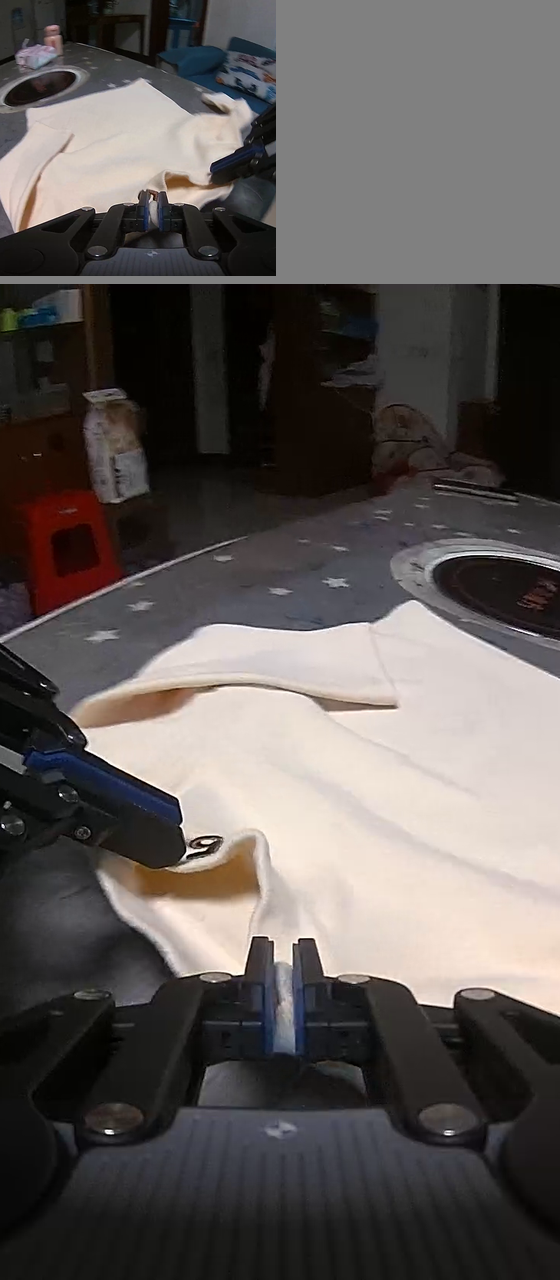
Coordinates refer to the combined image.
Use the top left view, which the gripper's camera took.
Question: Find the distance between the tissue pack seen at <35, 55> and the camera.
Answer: Close to 603 millimeters.

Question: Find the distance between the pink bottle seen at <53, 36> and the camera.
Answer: Close to 691 millimeters.

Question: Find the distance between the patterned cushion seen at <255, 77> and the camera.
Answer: Close to 1202 millimeters.

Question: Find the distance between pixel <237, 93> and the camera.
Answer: Close to 1190 millimeters.

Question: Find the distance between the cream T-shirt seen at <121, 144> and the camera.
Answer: Close to 278 millimeters.

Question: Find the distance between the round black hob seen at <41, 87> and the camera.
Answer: Close to 489 millimeters.

